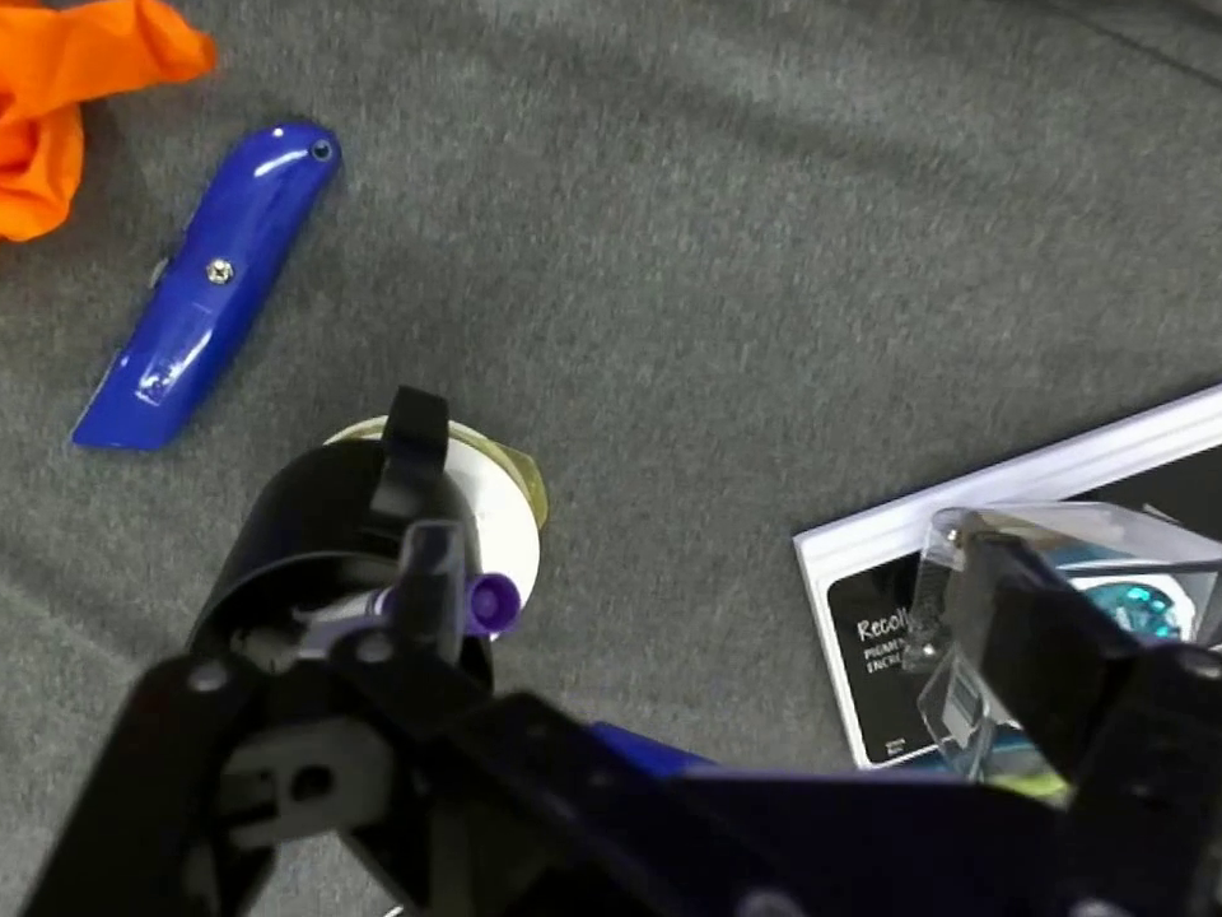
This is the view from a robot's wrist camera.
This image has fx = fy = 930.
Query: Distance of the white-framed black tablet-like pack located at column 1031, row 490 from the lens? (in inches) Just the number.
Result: 15.6
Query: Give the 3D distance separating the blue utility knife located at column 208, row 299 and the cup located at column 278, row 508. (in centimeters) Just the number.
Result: 9.5
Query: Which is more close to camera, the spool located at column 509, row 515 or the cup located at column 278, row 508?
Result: cup
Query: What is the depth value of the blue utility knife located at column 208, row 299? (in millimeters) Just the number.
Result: 321
